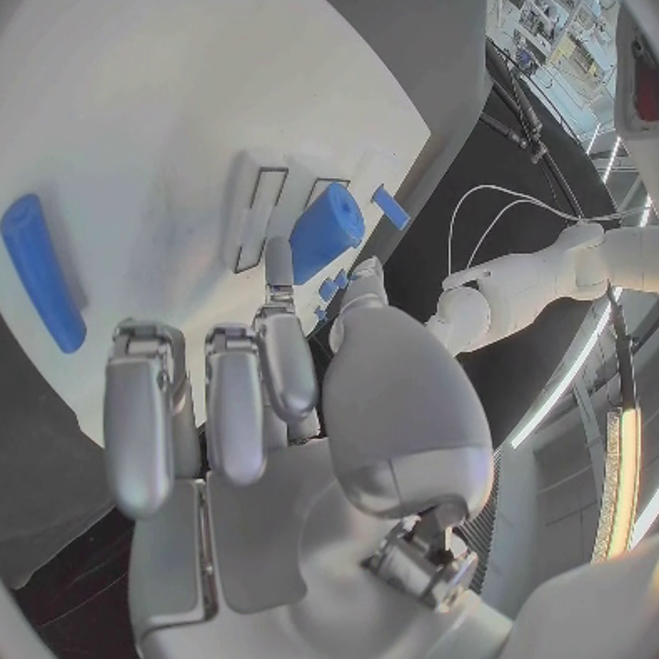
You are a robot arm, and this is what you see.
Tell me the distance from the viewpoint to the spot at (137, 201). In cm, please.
5.9 centimeters.
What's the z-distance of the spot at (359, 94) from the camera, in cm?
10.9 centimeters.
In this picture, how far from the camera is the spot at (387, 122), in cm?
15.3 centimeters.
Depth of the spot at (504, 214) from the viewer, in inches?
20.1 inches.
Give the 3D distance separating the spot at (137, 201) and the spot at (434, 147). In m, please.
0.404 meters.
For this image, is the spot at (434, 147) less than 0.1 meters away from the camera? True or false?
False.
